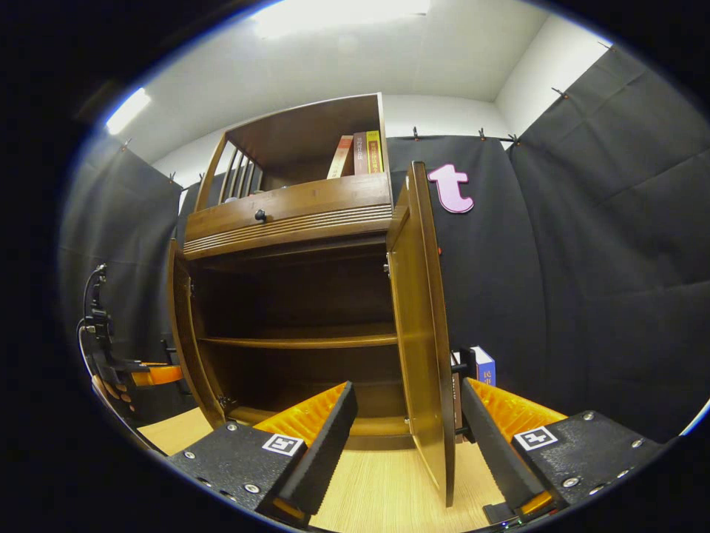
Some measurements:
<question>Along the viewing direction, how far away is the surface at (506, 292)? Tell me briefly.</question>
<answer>I'd estimate 0.857 meters.</answer>
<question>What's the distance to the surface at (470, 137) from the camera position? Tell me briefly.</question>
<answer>About 1.040 meters.</answer>
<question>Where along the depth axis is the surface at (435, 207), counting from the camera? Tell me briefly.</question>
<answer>0.990 meters, roughly.</answer>
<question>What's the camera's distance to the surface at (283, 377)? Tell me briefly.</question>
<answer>I'd estimate 0.835 meters.</answer>
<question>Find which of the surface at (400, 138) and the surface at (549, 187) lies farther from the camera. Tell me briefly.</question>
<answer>The surface at (400, 138) sits farther back.</answer>
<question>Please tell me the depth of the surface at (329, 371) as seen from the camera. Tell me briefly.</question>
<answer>The surface at (329, 371) sits about 0.820 meters away.</answer>
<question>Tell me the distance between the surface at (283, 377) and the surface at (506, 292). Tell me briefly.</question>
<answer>Best guess: 1.019 meters.</answer>
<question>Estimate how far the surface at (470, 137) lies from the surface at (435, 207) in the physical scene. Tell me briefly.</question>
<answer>They're about 0.601 meters apart.</answer>
